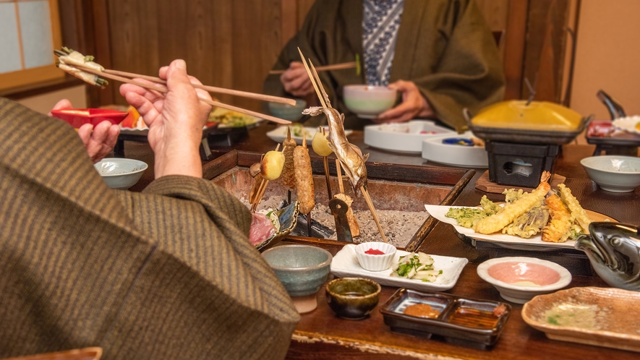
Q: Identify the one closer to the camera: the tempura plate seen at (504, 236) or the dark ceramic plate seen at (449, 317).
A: Going with the dark ceramic plate.
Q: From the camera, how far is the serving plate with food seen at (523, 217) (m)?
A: Around 1.276 m.
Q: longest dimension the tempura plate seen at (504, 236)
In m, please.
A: It measures roughly 0.244 m.
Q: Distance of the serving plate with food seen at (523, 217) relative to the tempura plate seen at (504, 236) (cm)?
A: 4.2 cm or so.
